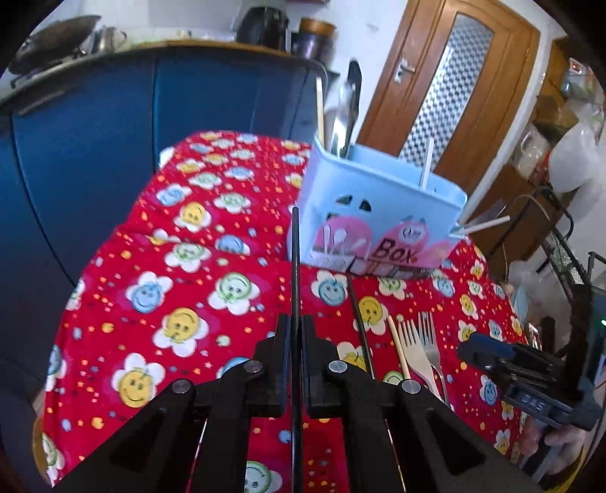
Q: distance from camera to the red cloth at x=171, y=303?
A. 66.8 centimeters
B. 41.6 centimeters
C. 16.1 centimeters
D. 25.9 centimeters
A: C. 16.1 centimeters
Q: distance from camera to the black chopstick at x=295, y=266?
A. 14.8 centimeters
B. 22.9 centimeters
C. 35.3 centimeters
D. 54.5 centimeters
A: A. 14.8 centimeters
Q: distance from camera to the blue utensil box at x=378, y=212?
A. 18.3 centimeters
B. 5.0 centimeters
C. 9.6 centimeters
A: A. 18.3 centimeters
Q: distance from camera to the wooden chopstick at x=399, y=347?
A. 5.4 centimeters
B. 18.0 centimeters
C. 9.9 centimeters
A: B. 18.0 centimeters
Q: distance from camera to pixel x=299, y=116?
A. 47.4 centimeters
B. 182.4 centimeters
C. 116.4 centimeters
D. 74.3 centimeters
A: C. 116.4 centimeters
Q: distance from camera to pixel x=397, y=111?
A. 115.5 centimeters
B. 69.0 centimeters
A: A. 115.5 centimeters
